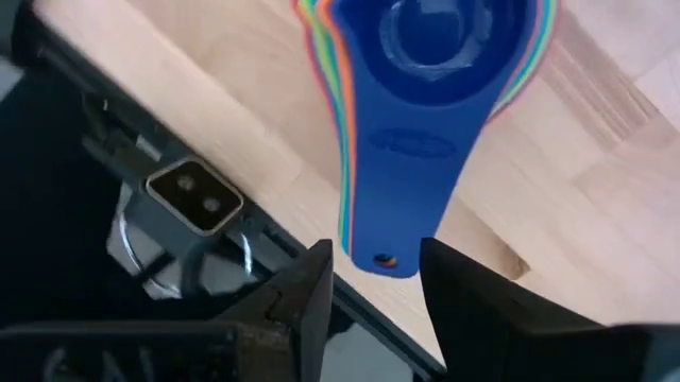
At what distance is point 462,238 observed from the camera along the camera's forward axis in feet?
0.678

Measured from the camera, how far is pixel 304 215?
22.1 centimetres

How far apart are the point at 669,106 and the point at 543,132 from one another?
0.054 meters

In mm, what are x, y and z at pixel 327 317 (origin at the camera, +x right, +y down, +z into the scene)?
(-3, 33, 89)

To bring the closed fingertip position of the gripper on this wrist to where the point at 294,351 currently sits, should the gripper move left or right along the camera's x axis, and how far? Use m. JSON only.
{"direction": "left", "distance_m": 0.018}

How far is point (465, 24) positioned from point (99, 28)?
205 mm

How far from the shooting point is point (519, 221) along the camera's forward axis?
196 millimetres

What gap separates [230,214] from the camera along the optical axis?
0.632 feet

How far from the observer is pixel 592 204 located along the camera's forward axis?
18.5 cm

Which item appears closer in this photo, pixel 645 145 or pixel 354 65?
pixel 354 65

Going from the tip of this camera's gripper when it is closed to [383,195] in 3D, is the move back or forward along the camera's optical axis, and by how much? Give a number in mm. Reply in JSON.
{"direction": "forward", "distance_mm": 23}

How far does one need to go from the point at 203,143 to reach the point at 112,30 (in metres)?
0.081

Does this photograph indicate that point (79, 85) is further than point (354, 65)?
Yes

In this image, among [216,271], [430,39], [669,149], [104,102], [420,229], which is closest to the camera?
[430,39]

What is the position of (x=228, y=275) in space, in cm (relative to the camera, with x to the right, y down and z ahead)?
(-8.0, 6.0, 24.6)

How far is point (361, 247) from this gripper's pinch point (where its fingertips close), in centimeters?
3.9

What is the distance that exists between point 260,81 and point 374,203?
0.106 m

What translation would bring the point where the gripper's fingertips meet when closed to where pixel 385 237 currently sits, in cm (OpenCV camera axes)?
(0.8, 0.0, 3.3)

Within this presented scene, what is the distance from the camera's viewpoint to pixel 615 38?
0.508 feet

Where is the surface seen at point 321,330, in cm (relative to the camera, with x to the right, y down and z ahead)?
(-0.5, 3.4, 8.4)

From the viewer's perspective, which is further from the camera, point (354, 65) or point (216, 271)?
point (216, 271)

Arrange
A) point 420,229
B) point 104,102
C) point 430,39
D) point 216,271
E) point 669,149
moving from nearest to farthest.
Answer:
point 430,39 < point 420,229 < point 669,149 < point 104,102 < point 216,271

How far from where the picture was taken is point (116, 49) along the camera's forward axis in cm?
20.0

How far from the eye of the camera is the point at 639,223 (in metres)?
0.183

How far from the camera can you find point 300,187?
21.3 centimetres

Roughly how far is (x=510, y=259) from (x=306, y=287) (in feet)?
0.573

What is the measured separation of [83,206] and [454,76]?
0.878 feet
